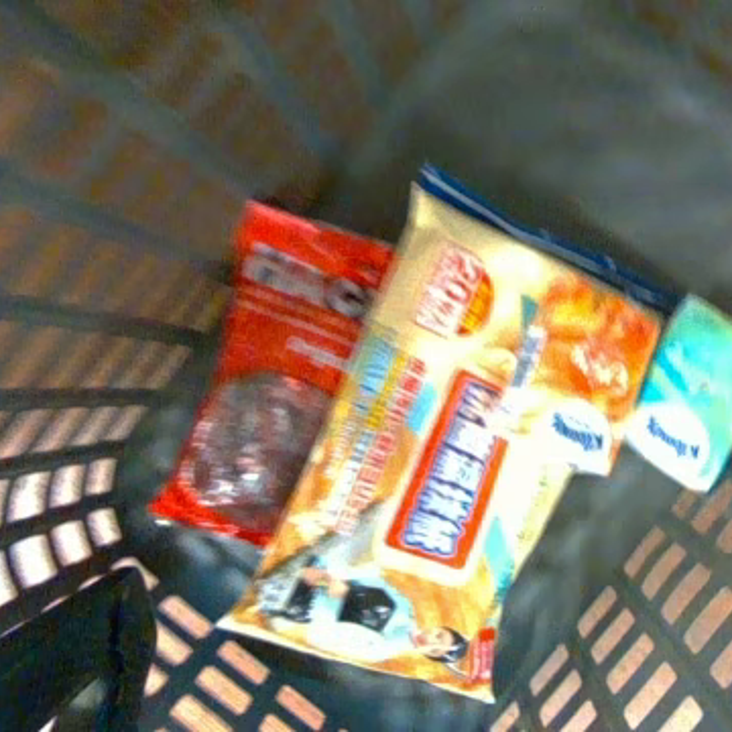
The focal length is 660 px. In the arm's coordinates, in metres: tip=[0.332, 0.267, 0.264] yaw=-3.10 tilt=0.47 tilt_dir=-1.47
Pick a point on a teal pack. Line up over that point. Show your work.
Teal pack: pixel (718, 362)
Going straight down, the gripper lands at: (462, 450)
Offset right in the picture: about 0.116 m
Offset up in the picture: about 0.040 m
Picture right, in the arm's axes = (cos(yaw), sin(yaw)) = (cos(-3.10), sin(-3.10)) = (-0.999, -0.042)
Picture up, in the arm's axes = (-sin(yaw), cos(yaw)) = (0.042, -0.999)
Move = offset right * picture right + offset up * picture up = 0.116 * (-0.999, -0.042) + 0.040 * (0.042, -0.999) = (-0.114, -0.045) m
Target = tip + move = (0.332, 0.267) + (-0.114, -0.045) = (0.218, 0.222) m
Distance to move = sqrt((-0.114)^2 + (-0.045)^2) = 0.123 m
Lined up to begin with (within 0.02 m)? 0.123 >= 0.02, so no
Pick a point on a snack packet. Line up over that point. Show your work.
Snack packet: pixel (312, 267)
Going straight down, the gripper lands at: (462, 450)
Offset right in the picture: about -0.068 m
Offset up in the picture: about 0.080 m
Picture right, in the arm's axes = (cos(yaw), sin(yaw)) = (cos(-3.10), sin(-3.10)) = (-0.999, -0.042)
Picture up, in the arm's axes = (-sin(yaw), cos(yaw)) = (0.042, -0.999)
Move = offset right * picture right + offset up * picture up = -0.068 * (-0.999, -0.042) + 0.080 * (0.042, -0.999) = (0.071, -0.077) m
Target = tip + move = (0.332, 0.267) + (0.071, -0.077) = (0.403, 0.190) m
Distance to move = sqrt(0.071^2 + (-0.077)^2) = 0.105 m
Lined up to begin with (within 0.02 m)? 0.105 >= 0.02, so no
